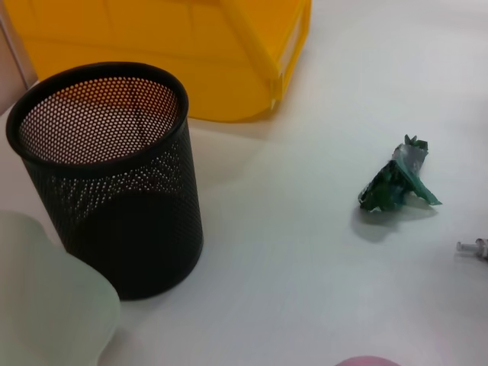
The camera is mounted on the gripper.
Query: Order the yellow trash can at (191, 54) and the pen holder at (115, 175) by distance to the camera: which is closest?
Result: The pen holder
Query: How much does the pen holder at (115, 175) measure along its longest side?
Result: 12.9 cm
Query: The pen holder at (115, 175): how wide?
Result: 7.6 cm
Query: In three-dimensional space, how far apart are the pen holder at (115, 175) and the yellow trash can at (191, 54)?
Result: 15.8 cm
